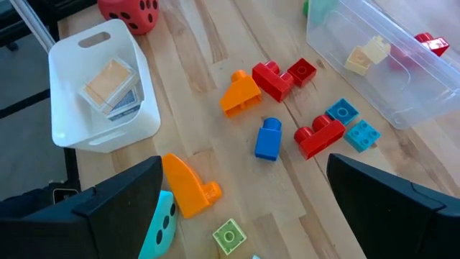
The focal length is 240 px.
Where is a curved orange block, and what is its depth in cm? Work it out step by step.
Position in the image: (188, 185)
Endpoints: (180, 158), (205, 208)
Apparent size = √((205 - 180)² + (208 - 158)²) = 56 px
Real size ≈ 8.0 cm
Distance = focal length × real size / apparent size = 240 × 8.0 / 56 = 34.3 cm
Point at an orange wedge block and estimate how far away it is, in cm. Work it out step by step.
Position in the image: (241, 93)
Endpoints: (219, 102), (255, 82)
Apparent size = √((255 - 219)² + (102 - 82)²) = 41 px
Real size ≈ 6.4 cm
Distance = focal length × real size / apparent size = 240 × 6.4 / 41 = 37.5 cm
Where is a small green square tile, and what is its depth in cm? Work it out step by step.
Position in the image: (229, 235)
Endpoints: (218, 245), (240, 228)
Apparent size = √((240 - 218)² + (245 - 228)²) = 28 px
Real size ≈ 3.6 cm
Distance = focal length × real size / apparent size = 240 × 3.6 / 28 = 30.9 cm
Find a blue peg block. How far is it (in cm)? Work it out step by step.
Position in the image: (267, 139)
Endpoints: (265, 159), (273, 117)
Apparent size = √((273 - 265)² + (159 - 117)²) = 43 px
Real size ≈ 6.2 cm
Distance = focal length × real size / apparent size = 240 × 6.2 / 43 = 34.6 cm
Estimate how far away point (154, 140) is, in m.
0.391
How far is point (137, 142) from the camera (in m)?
0.396
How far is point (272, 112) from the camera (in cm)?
37.2
